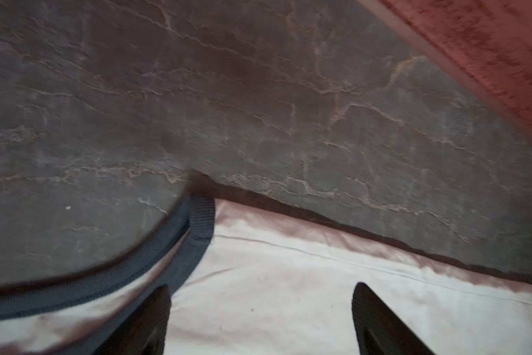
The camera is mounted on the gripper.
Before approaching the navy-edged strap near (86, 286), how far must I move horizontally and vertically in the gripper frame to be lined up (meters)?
The gripper should go 0.105 meters to the left and 0.039 meters down.

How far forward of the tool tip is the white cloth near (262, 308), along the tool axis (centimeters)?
5.2 centimeters from the fingertips.

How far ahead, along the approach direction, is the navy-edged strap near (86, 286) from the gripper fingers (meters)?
Around 0.037 meters forward.

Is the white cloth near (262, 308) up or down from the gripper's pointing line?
In gripper coordinates, pointing straight at the white cloth near (262, 308) requires the gripper to move down.

